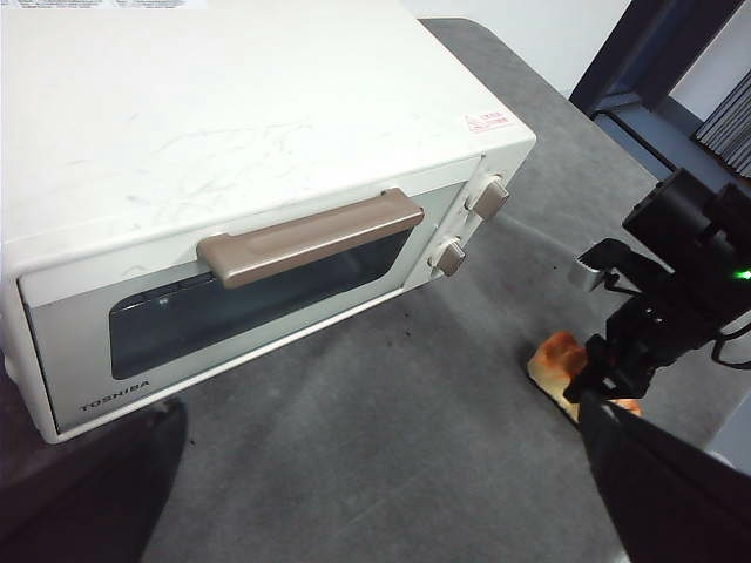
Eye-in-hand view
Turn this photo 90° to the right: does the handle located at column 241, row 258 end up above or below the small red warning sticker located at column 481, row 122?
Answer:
above
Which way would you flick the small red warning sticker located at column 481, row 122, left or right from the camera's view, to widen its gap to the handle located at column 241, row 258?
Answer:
right
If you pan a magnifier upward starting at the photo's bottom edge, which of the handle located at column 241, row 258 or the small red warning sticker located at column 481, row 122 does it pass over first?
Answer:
the handle
